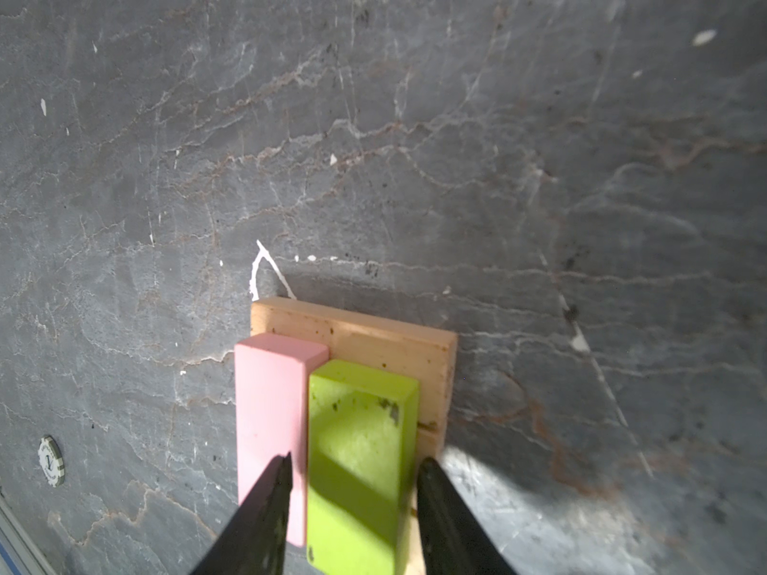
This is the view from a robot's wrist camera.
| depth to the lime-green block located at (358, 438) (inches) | 4 |
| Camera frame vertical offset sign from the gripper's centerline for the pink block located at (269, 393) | up |
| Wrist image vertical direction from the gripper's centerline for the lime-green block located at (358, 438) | up |
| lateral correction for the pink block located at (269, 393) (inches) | 1 to the left |
